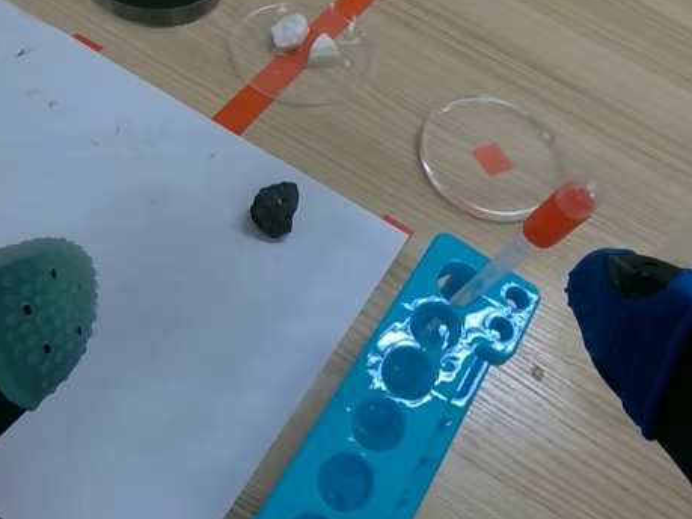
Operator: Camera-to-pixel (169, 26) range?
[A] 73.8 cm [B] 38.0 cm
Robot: B
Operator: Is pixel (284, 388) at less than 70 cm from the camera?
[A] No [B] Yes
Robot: B
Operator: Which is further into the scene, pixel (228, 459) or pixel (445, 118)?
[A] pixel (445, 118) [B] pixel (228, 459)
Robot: A
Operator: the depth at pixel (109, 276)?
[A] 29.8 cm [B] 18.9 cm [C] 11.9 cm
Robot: A
